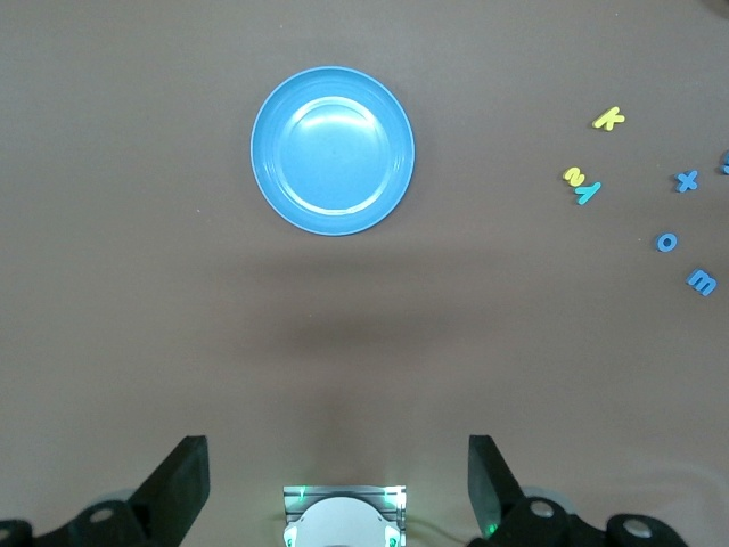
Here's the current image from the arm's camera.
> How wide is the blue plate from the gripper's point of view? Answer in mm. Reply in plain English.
It's about 201 mm across.
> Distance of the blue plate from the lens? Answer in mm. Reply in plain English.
The depth is 548 mm.
